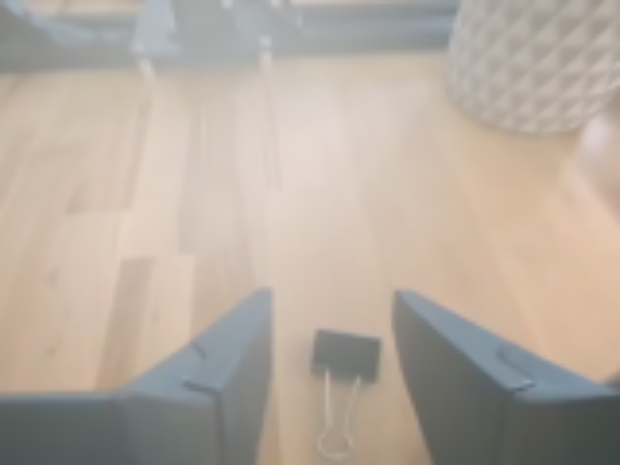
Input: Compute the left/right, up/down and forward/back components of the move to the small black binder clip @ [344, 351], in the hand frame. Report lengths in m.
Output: Right by 0.011 m / down by 0.068 m / forward by 0.073 m.
